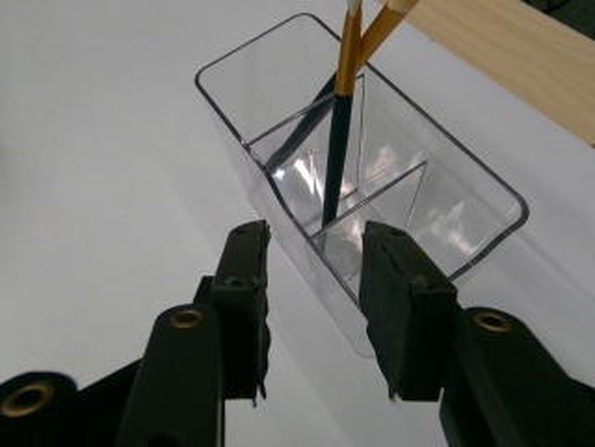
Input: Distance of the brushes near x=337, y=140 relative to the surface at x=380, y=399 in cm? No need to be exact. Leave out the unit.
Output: 13
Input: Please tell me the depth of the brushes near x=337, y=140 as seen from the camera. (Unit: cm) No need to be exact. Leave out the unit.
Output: 17
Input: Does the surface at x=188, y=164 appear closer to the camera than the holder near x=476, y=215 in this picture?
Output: nope
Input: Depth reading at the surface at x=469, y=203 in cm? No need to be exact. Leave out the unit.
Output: 16
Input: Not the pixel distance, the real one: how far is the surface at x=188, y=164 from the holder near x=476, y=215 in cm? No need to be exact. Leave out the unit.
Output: 19
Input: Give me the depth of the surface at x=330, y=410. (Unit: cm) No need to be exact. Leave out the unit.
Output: 21
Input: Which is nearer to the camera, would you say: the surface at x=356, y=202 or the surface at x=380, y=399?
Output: surface at x=380, y=399
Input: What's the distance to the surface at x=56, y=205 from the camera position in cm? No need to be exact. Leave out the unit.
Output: 28
